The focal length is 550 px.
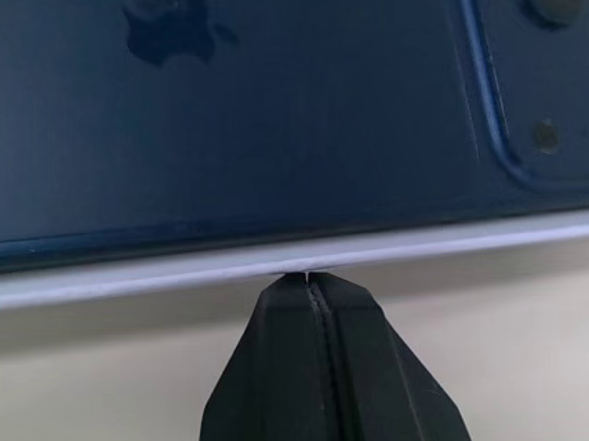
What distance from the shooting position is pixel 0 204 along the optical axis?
0.085m

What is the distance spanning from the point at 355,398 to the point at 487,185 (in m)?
0.068

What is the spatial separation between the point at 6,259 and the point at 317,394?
0.178 ft

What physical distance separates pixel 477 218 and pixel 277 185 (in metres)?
0.045

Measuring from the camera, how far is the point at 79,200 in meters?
0.087

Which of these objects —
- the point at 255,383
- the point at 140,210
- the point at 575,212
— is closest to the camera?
the point at 255,383

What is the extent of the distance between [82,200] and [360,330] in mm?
49

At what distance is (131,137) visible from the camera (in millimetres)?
92

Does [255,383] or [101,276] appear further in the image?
[101,276]

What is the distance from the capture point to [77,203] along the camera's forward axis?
0.087 metres

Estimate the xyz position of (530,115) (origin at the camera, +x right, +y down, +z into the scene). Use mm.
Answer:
(51, -23, 122)

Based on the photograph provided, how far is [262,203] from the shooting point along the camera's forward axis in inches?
3.82

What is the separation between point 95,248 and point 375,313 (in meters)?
0.046

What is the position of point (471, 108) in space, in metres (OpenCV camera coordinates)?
(0.037, -0.023, 0.118)

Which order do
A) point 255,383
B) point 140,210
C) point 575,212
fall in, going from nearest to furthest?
point 255,383, point 140,210, point 575,212

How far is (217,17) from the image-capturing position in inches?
4.06

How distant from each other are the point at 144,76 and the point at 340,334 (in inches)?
2.26

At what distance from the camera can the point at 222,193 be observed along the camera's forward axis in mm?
94

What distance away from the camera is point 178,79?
9.8 cm

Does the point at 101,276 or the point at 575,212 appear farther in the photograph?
the point at 575,212

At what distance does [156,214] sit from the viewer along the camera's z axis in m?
0.090

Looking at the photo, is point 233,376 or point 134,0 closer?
point 233,376

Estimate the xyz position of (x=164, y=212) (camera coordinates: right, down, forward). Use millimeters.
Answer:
(-22, -1, 91)
